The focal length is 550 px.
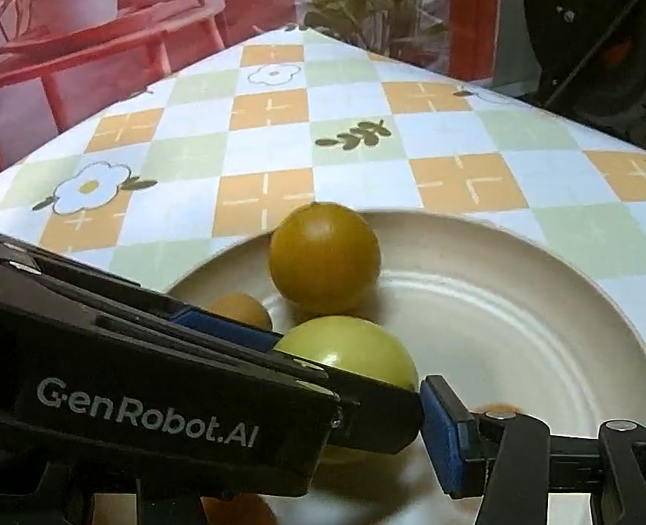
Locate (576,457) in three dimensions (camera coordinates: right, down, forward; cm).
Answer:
(4.5, 3.5, 8.7)

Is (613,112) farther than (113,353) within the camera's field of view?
Yes

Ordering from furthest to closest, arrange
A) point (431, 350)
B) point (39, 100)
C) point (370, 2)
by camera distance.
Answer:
point (370, 2) > point (39, 100) > point (431, 350)

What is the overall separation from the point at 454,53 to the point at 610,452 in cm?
100.1

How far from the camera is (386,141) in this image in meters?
0.334

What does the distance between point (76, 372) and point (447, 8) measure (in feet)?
3.248

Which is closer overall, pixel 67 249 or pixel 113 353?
pixel 113 353

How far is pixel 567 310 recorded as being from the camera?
0.644 feet

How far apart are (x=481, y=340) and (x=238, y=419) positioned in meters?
0.148

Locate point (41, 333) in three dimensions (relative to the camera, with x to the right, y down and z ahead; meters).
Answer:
(-0.036, 0.009, 0.065)

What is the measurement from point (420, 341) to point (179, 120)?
0.262 m

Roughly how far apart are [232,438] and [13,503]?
3.4 cm

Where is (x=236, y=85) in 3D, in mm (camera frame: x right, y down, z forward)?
(-69, -140, 422)

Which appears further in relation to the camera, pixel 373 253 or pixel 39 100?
pixel 39 100

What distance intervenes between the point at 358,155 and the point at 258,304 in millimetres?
144

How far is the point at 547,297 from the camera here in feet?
0.667

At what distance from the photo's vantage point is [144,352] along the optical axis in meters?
0.073

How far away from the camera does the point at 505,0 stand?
1219 millimetres

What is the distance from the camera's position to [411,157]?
318 mm

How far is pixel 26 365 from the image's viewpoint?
6.4 centimetres

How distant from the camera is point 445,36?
936 millimetres

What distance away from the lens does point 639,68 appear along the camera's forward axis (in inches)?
36.03

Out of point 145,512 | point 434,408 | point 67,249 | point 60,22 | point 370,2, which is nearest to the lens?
point 145,512
